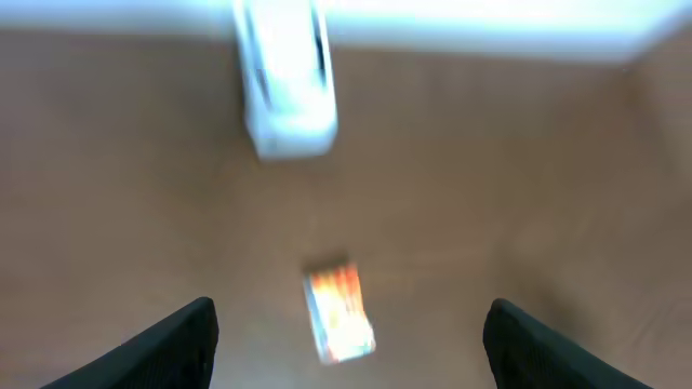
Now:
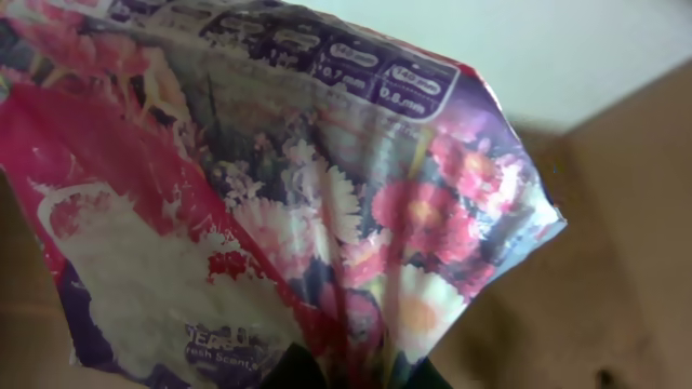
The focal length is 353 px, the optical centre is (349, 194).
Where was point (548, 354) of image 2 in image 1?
[627, 336]
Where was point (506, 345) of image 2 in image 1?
[571, 332]
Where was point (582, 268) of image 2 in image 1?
[670, 211]
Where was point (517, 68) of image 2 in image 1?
out of view
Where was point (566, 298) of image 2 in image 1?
[649, 256]
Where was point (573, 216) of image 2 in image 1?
[658, 140]
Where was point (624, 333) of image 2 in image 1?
out of view
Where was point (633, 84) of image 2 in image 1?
out of view
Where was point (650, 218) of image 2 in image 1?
out of view
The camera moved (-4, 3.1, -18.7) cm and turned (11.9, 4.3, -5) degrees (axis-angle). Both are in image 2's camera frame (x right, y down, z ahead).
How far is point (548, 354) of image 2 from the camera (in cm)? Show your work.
In image 1: (627, 336)
Lens distortion: small
With the camera's turn undone = (627, 336) rotated by (-11.9, -4.3, 5) degrees = (599, 444)
Shift in y = 444 − 354 = 90 px
Pixels from centre = 444 − 194 = 250 px
Depth = (focal length × move down − pixels from centre × move ahead) ÷ shift = (353 × 3.1 − 250 × (-18.7)) ÷ 90 = (1094.3 − (-4675)) ÷ 90 = 5769.3 ÷ 90 = 64.1 cm
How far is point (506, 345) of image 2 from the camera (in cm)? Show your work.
In image 1: (571, 332)
Lens distortion: small
With the camera's turn undone = (571, 332) rotated by (-11.9, -4.3, 5) degrees = (542, 437)
Shift in y = 437 − 345 = 92 px
Pixels from centre = 437 − 194 = 243 px
Depth = (focal length × move down − pixels from centre × move ahead) ÷ shift = (353 × 3.1 − 243 × (-18.7)) ÷ 92 = (1094.3 − (-4544.1)) ÷ 92 = 5638.4 ÷ 92 = 61.3 cm
